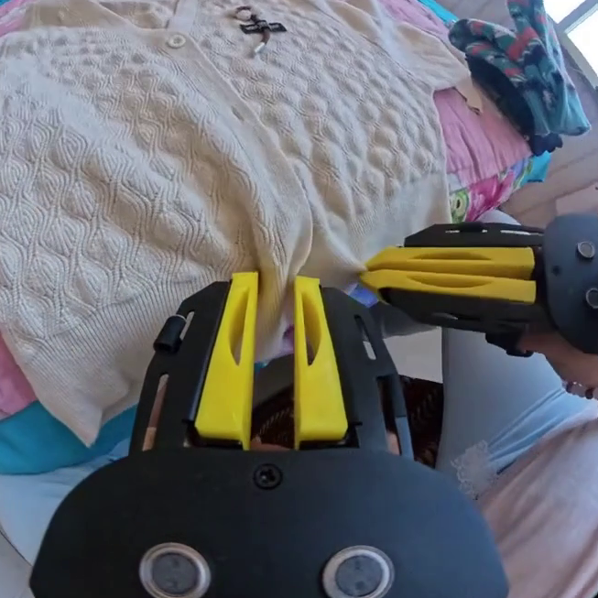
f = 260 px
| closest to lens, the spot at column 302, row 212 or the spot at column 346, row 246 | spot at column 302, row 212 |
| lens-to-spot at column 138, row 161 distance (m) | 0.16 |
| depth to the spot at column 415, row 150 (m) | 0.27 |
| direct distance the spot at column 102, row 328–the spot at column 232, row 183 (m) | 0.15 |
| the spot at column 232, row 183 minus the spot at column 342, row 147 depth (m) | -0.04 |
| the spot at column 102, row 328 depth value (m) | 0.15 |
